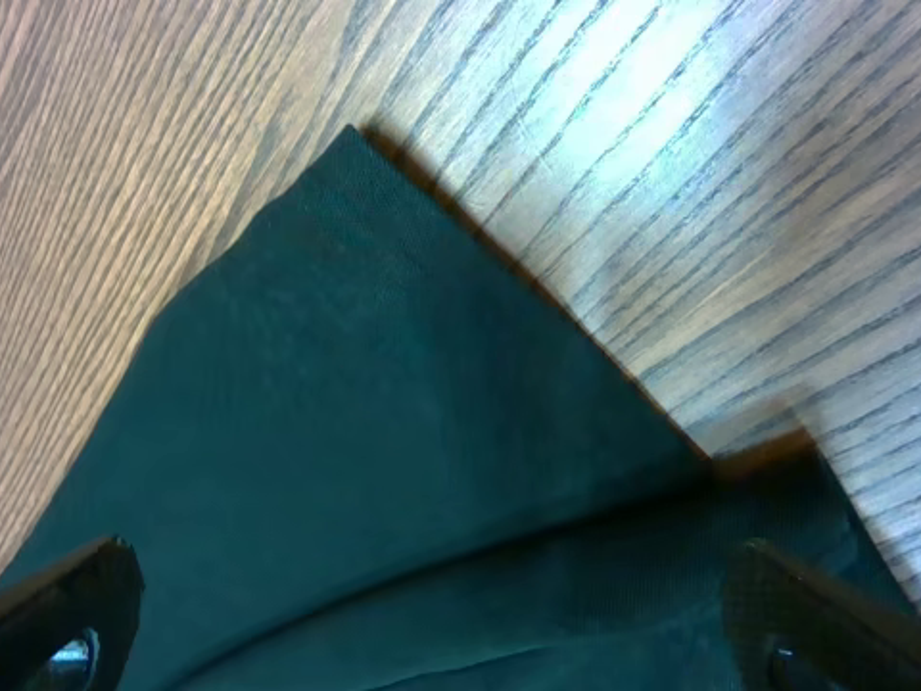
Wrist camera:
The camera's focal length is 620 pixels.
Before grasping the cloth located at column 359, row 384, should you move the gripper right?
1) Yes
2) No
2
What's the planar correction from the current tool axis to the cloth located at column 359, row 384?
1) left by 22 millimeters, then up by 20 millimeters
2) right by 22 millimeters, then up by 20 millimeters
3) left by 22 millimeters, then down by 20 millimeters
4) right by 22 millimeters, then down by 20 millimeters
3
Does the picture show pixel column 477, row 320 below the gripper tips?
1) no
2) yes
1
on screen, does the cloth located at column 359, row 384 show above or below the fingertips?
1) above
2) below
1
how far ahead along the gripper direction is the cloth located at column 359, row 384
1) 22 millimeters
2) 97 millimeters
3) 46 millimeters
2
